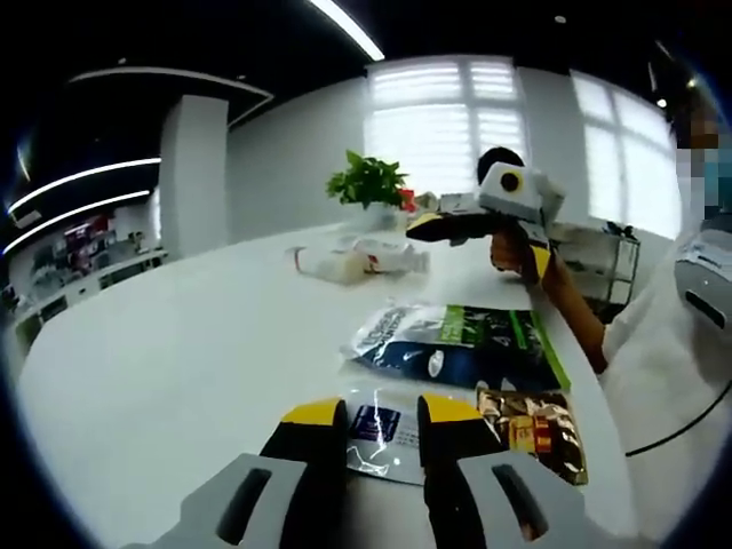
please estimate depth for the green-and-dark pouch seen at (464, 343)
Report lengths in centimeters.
17.2 cm
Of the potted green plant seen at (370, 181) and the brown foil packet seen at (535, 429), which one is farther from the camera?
The potted green plant
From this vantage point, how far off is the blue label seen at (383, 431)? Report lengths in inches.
4.2 in
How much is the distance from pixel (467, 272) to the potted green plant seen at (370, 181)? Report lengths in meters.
0.777 m
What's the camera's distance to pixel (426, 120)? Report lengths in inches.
81.2 in
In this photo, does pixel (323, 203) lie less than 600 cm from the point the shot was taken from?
Yes
